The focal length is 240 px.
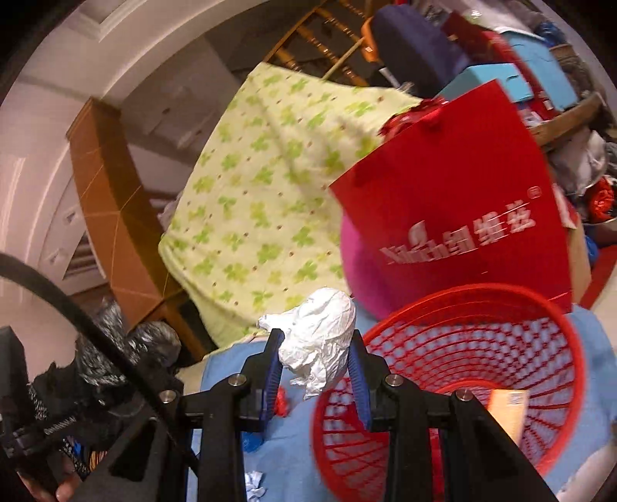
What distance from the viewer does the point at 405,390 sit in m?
0.069

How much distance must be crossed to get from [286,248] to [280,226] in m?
0.114

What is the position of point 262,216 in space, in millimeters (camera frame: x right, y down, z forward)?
(-251, -277, 1141)

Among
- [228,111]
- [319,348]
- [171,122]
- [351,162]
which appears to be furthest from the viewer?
[171,122]

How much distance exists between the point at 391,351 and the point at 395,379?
203 mm

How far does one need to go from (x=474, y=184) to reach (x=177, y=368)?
1.407m

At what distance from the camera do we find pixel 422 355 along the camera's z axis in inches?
10.28

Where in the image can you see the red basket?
(570, 347)

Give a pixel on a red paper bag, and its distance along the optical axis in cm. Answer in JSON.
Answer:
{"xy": [462, 200], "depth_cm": 22.7}

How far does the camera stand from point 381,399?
0.071m

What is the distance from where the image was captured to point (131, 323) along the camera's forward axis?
109.2 centimetres

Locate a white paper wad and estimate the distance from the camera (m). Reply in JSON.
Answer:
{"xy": [322, 340], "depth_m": 0.109}

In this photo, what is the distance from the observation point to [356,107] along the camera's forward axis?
0.608 meters

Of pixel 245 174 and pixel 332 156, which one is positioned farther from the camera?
pixel 245 174

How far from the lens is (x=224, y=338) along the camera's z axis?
1236 mm

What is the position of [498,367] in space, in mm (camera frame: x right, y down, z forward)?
(224, 114, 202)

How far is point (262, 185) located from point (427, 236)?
39.55 inches

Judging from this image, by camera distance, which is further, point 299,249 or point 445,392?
point 299,249

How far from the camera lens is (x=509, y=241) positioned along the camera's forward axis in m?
0.212

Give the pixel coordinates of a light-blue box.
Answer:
(490, 77)

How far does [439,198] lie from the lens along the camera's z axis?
9.55 inches
